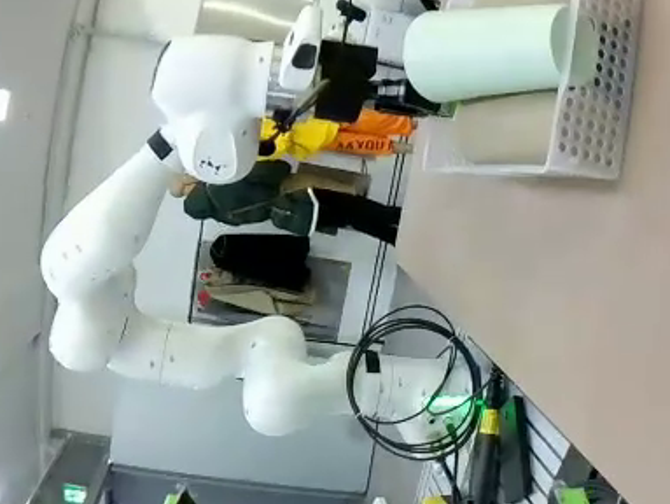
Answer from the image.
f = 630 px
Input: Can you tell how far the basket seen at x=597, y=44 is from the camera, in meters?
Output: 0.449 meters
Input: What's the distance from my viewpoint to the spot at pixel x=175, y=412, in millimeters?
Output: 4429 millimeters
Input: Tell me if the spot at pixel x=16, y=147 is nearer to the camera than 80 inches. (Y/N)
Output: N
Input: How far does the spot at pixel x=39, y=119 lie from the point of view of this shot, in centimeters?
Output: 347.3 centimeters
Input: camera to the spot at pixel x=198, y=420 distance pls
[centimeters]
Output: 445.9 centimeters
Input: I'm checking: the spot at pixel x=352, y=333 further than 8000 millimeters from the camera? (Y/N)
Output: N
